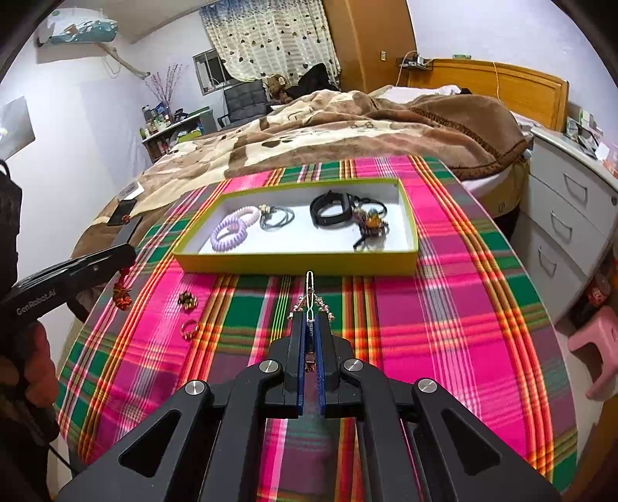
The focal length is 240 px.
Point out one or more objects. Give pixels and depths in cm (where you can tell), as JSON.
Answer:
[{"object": "small dark ornament", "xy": [187, 299], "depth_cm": 24.4}, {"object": "gold ring", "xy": [190, 330]}, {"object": "yellow-rimmed white tray", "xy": [410, 231]}, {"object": "cloth", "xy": [444, 309], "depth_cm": 18.0}, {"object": "pink stool", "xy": [607, 333]}, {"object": "silver rhinestone hair clip", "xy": [314, 298]}]

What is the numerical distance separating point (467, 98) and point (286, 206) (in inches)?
33.32

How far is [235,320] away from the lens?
0.216m

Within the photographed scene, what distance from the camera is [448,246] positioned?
231mm

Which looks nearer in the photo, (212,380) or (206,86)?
(212,380)

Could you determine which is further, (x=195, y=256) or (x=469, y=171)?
(x=469, y=171)

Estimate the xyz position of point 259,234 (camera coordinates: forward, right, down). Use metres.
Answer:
(0.312, -0.063, -0.033)

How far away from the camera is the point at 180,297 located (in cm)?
24.1

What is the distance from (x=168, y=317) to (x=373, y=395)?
0.249 meters

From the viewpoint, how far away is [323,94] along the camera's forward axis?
4.022ft

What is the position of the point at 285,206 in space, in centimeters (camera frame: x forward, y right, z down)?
(35.1, -3.3, -7.9)

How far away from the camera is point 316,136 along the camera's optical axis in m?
0.803

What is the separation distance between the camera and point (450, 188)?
0.318 m

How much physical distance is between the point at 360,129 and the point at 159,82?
2.587m

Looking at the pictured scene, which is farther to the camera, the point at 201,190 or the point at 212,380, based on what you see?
the point at 201,190

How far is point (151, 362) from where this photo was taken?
0.623 feet

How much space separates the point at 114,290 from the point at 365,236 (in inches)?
9.78

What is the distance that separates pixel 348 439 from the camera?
0.402 ft
